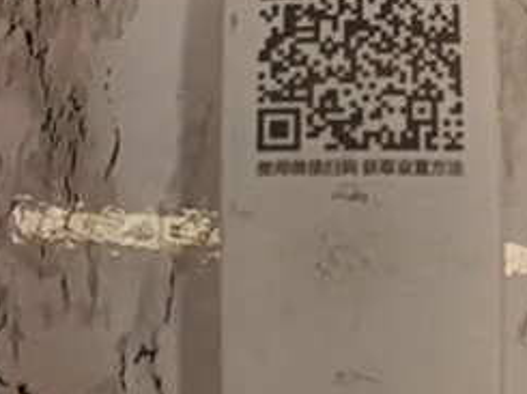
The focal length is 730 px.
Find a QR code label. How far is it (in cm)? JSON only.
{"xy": [358, 33], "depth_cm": 8.7}
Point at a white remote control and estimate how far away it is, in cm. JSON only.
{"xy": [362, 248], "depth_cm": 8.6}
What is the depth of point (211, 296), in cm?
10.8
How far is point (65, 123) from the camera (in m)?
0.110
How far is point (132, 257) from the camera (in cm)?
10.9
